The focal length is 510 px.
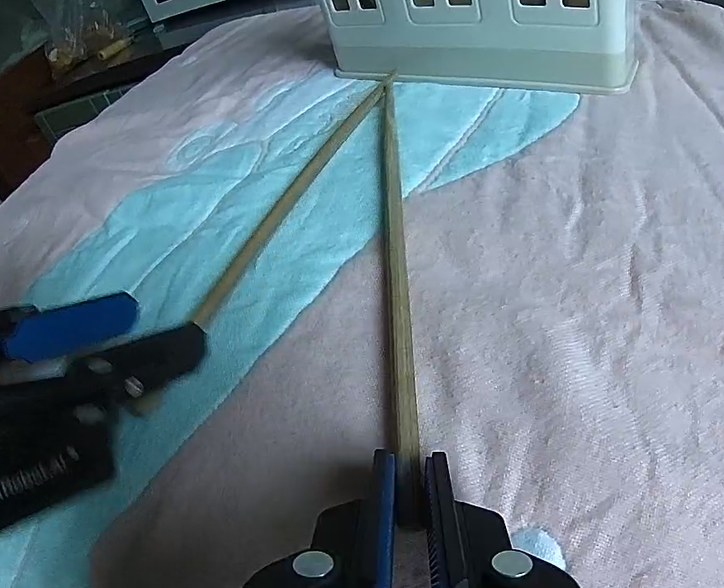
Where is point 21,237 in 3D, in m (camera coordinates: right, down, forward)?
(-0.258, -0.048, 0.320)

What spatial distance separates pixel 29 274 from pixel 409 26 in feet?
0.90

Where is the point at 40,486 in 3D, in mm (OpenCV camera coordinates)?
(-75, 41, 93)

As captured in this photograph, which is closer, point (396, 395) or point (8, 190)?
point (396, 395)

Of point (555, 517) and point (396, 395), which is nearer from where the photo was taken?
point (555, 517)

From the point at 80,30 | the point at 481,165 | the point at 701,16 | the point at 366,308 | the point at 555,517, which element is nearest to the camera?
the point at 555,517

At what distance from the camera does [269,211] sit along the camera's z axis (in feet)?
0.74

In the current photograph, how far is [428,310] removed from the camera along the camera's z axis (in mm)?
163

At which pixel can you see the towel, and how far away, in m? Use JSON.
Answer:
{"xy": [695, 291], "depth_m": 0.137}

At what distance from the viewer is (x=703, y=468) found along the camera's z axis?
0.10m

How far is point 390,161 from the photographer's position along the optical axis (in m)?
0.22

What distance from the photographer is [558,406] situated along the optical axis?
126 mm

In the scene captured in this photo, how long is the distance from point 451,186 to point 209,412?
129mm

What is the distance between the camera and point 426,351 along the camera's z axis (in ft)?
0.50

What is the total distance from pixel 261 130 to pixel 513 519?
0.863 ft

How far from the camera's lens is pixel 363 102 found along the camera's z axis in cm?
28.3

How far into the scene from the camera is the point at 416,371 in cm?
14.8

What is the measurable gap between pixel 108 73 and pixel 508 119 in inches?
34.23
